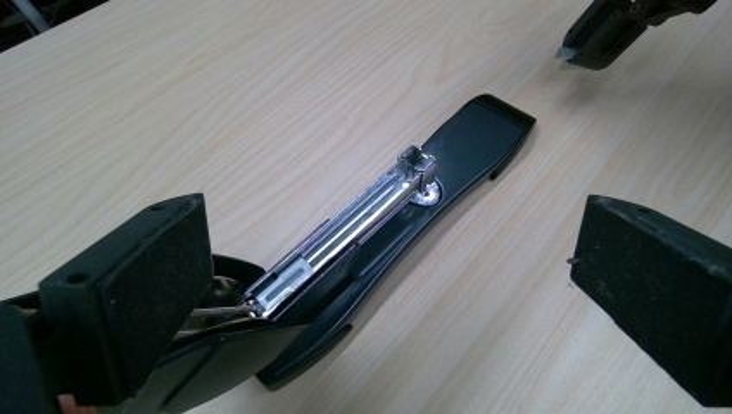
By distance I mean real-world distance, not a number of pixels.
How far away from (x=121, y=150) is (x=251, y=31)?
0.162 m

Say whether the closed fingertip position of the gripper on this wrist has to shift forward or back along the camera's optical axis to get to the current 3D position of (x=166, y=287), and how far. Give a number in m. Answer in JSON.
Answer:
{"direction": "back", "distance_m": 0.039}

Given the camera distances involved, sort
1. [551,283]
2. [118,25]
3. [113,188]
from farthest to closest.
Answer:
[118,25] > [113,188] > [551,283]

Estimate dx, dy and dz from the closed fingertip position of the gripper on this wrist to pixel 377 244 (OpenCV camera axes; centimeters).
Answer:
(-0.3, 1.3, 9.9)

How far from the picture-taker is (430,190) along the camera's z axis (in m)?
0.226

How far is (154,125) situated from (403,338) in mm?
252

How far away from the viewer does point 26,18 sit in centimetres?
123.8

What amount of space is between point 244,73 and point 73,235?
7.02 inches

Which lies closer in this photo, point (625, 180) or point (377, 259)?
point (377, 259)

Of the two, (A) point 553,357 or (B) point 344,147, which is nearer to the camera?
(A) point 553,357

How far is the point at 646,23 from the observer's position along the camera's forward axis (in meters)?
0.224

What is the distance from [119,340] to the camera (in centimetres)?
6.1

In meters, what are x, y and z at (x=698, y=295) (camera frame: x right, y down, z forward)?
(0.057, 0.015, 0.064)

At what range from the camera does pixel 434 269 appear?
218 mm

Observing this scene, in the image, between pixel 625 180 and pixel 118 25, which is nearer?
pixel 625 180

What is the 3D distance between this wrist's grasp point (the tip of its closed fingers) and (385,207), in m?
0.085

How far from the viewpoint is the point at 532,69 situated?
0.987ft

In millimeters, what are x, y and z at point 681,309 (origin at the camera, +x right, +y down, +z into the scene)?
(57, 19, 67)

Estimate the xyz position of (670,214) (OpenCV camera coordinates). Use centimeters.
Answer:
(18.6, 0.5, 22.6)

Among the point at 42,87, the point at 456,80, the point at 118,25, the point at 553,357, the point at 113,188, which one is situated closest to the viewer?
the point at 553,357

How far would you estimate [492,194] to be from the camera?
24.3 cm

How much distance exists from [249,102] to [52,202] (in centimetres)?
15.6

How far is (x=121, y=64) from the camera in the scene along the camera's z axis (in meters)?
0.342

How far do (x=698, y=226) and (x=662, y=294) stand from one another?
0.206 m

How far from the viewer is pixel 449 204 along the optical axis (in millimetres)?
224

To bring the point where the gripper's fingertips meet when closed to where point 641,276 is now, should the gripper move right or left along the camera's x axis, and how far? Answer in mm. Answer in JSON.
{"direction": "right", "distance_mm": 46}

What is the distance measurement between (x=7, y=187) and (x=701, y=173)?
481 millimetres
